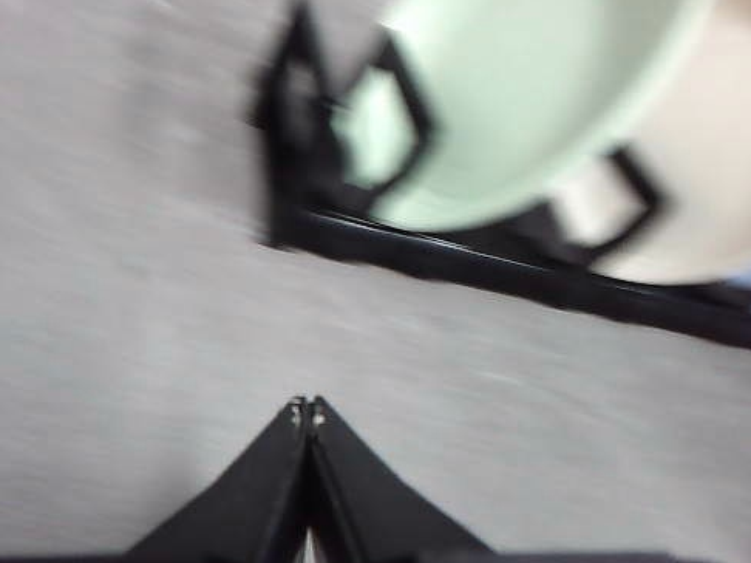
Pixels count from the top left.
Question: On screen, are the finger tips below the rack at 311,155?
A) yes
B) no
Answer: A) yes

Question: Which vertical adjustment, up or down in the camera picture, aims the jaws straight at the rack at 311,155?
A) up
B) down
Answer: A) up

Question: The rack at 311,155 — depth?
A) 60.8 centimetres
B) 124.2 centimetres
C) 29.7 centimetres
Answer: C) 29.7 centimetres

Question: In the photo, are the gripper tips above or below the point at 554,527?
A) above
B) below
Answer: A) above

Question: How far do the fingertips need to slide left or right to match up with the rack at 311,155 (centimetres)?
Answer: right 0.2 centimetres

